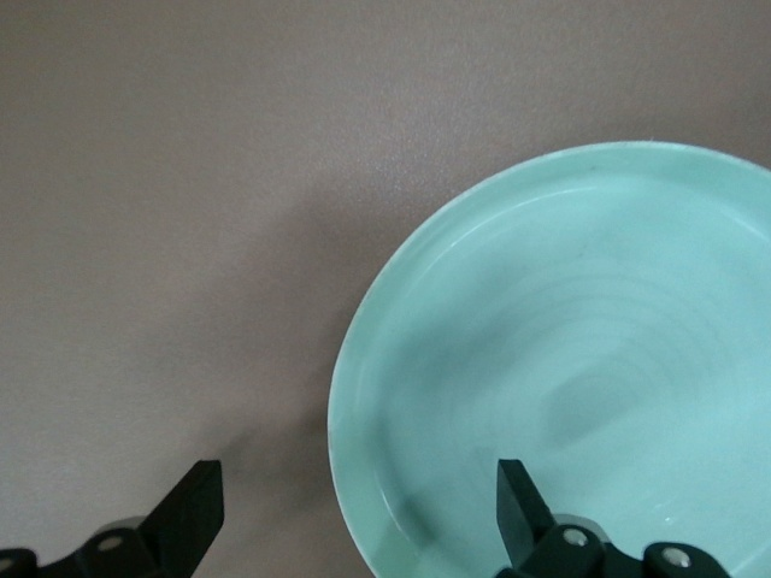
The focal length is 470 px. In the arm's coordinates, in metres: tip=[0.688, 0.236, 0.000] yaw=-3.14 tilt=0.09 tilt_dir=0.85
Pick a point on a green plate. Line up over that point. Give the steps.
Green plate: at (569, 324)
Going straight down, the gripper lands at: (360, 468)
Gap right in the image ≈ 0.073 m
Gap up in the image ≈ 0.050 m
Image right, in the arm's axes = (cos(yaw), sin(yaw)) = (cos(-3.14), sin(-3.14)) = (-1.000, -0.002)
Image up, in the arm's axes = (-sin(yaw), cos(yaw)) = (0.002, -1.000)
Move = gap right × image right + gap up × image up = 0.073 × (-1.000, -0.002) + 0.050 × (0.002, -1.000) = (-0.073, -0.050) m
New position = tip + move = (0.688, 0.236) + (-0.073, -0.050) = (0.615, 0.186) m
Distance to move = √((-0.073)² + (-0.050)²) = 0.088 m
Lined up to begin with (within 0.02 m)? 0.088 ≥ 0.02, so no
